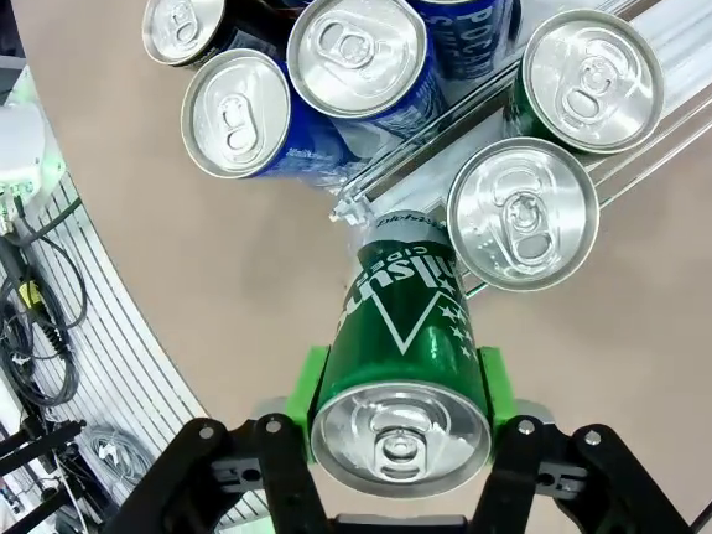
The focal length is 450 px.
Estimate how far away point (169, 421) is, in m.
0.553
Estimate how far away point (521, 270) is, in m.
0.148
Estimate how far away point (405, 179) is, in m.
0.290
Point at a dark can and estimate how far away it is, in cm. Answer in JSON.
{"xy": [199, 16], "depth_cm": 17.3}
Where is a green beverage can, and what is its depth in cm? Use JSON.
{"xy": [400, 429], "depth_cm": 10.5}
